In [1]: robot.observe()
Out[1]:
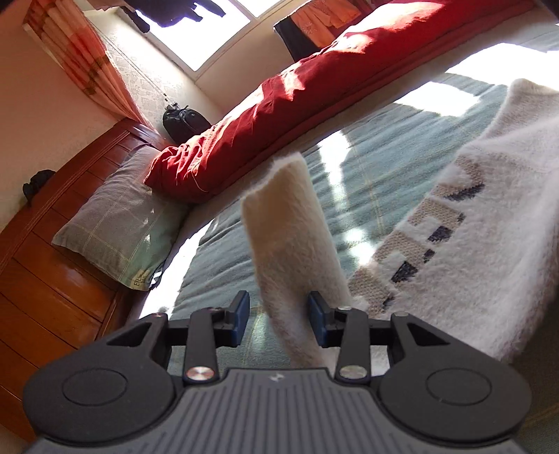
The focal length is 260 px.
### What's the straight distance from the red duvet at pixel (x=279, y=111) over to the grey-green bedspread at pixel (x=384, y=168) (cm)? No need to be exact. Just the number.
41

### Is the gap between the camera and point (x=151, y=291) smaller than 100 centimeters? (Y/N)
Y.

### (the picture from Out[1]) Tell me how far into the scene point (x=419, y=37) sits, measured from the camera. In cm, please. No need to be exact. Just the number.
41

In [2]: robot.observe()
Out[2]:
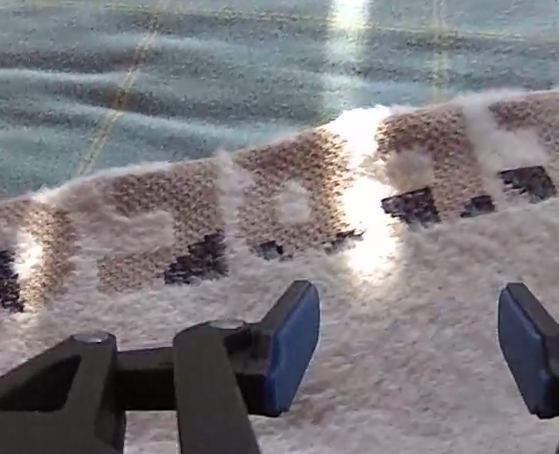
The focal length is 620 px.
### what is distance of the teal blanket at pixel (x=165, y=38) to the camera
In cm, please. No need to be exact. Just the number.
33

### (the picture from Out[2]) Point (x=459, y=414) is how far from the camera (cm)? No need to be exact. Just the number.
19

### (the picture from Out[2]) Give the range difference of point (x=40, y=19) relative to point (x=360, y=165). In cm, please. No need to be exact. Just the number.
12

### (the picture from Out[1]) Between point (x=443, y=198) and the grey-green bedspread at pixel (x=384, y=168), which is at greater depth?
grey-green bedspread at pixel (x=384, y=168)

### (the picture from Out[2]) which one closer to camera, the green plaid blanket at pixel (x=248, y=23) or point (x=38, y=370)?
point (x=38, y=370)

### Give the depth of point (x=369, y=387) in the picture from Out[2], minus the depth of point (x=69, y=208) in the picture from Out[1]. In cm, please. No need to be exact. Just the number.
-53

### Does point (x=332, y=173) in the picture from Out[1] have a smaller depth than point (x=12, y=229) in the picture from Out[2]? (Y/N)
N.

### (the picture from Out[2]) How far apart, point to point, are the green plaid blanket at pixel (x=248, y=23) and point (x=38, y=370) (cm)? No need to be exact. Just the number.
27

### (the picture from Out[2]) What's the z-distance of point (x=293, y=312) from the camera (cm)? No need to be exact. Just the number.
12

